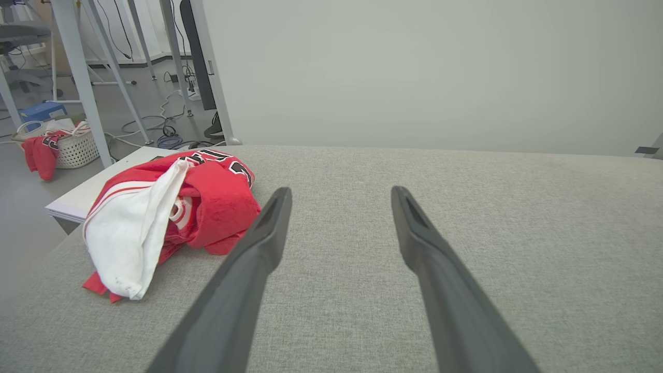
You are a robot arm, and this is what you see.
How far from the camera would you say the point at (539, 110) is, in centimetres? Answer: Approx. 61.1 cm
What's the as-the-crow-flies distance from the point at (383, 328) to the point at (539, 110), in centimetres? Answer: Approx. 68.8 cm
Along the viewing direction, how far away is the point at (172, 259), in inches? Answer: Approx. 10.1 in
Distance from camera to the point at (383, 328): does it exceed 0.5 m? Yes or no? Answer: No
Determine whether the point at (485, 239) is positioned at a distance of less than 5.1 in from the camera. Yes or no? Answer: No
